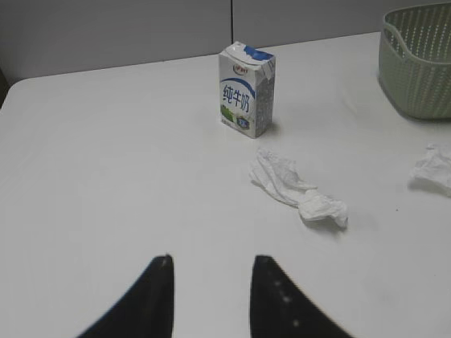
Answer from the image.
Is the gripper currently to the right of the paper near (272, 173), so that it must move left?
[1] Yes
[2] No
[2] No

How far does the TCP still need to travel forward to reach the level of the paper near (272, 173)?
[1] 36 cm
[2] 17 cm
[1] 36 cm

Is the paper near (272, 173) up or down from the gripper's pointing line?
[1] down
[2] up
[1] down

